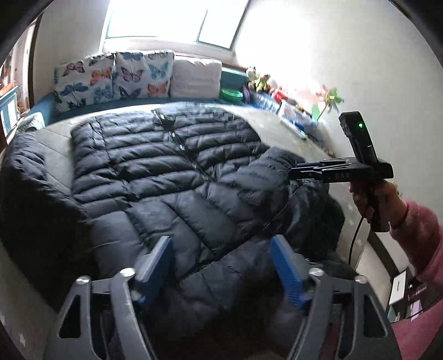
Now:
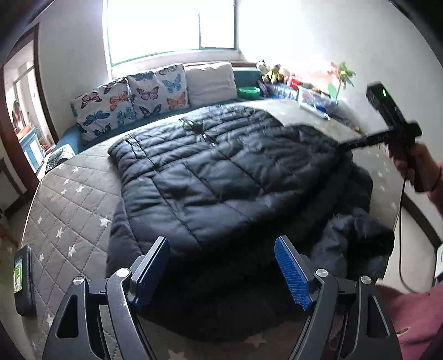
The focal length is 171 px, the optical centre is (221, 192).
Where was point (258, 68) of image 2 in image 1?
[247, 74]
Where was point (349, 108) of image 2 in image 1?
[327, 132]
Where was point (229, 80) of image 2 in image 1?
[215, 79]
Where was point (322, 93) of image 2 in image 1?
[304, 112]
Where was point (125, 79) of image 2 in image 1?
[113, 55]
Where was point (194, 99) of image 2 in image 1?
[175, 90]
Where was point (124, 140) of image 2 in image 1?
[88, 123]
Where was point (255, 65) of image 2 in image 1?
[245, 70]
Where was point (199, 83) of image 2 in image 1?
[184, 76]
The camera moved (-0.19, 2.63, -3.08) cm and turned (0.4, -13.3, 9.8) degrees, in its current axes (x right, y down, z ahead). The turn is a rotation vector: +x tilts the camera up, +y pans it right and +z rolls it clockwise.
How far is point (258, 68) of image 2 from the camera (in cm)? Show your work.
Match in image 1: (247, 74)
Lens distortion: too large to triangulate
Depth by eye ≈ 193.2 cm
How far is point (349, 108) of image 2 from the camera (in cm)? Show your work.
Match in image 1: (327, 132)
Lens distortion: too large to triangulate
Depth by eye ≈ 126.0 cm
